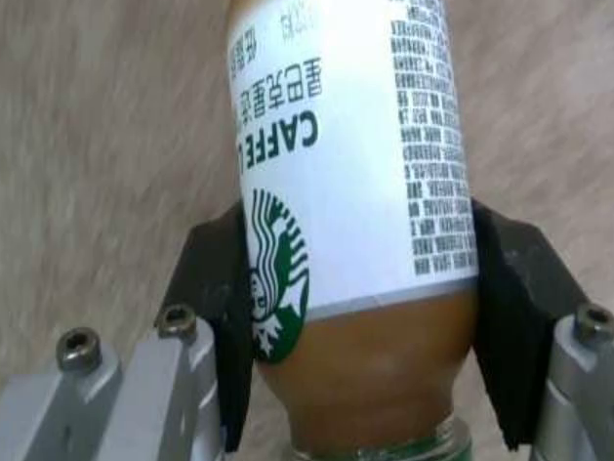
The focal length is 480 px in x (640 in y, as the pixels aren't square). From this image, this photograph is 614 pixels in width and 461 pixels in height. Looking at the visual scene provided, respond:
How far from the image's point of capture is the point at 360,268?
0.092m

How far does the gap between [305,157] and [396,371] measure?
0.036 meters

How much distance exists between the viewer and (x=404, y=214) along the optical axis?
9.3 cm

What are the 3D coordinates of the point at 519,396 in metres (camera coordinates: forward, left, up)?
(0.090, -0.041, -0.024)

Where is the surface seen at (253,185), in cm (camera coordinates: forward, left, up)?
(10.3, 1.2, 0.7)

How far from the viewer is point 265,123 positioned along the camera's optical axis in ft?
0.328

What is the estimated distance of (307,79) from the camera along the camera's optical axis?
95mm

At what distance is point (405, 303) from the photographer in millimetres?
92

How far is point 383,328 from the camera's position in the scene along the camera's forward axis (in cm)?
9.2

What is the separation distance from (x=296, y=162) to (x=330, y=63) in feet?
0.053

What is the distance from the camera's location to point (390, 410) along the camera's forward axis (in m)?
0.094

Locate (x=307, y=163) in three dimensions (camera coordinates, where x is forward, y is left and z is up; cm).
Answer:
(9.5, 0.0, 1.0)

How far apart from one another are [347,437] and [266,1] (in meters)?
0.070

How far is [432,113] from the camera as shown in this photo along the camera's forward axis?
3.91 inches

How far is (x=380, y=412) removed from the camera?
3.71 inches
